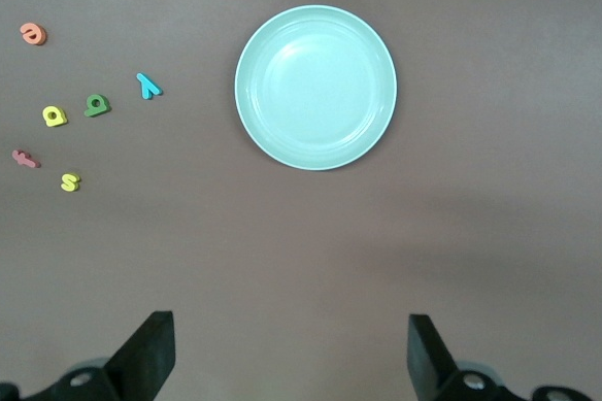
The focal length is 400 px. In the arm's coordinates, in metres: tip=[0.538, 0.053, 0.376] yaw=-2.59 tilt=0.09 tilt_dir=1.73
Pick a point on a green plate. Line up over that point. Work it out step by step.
Green plate: pixel (315, 86)
Going straight down, the gripper lands at: (320, 168)
Error right in the image: about -0.005 m
Error up in the image: about 0.104 m
Image right, in the arm's axes = (cos(yaw), sin(yaw)) = (cos(-2.59), sin(-2.59)) = (-0.852, -0.524)
Image up, in the arm's axes = (-sin(yaw), cos(yaw)) = (0.524, -0.852)
Move = error right * image right + error up * image up = -0.005 * (-0.852, -0.524) + 0.104 * (0.524, -0.852) = (0.059, -0.086) m
Goal = tip + move = (0.538, 0.053) + (0.059, -0.086) = (0.597, -0.033) m
Distance to move = sqrt(0.059^2 + (-0.086)^2) = 0.104 m
Lined up before moving (within 0.02 m)? 0.104 >= 0.02, so no
